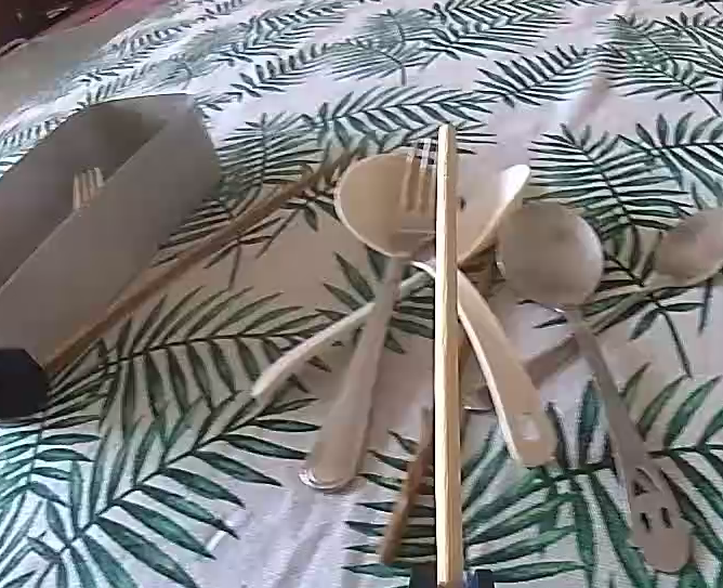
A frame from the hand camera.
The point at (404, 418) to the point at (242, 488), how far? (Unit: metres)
That's roughly 0.063 metres.
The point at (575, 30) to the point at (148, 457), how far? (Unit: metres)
That's roughly 0.428 metres.
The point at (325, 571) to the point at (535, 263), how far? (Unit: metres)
That's roughly 0.147 metres.
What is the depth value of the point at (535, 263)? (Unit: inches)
Maybe 10.4 inches.
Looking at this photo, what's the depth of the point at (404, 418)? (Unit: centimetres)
It's roughly 23.3 centimetres from the lens.
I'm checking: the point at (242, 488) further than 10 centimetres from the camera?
Yes.
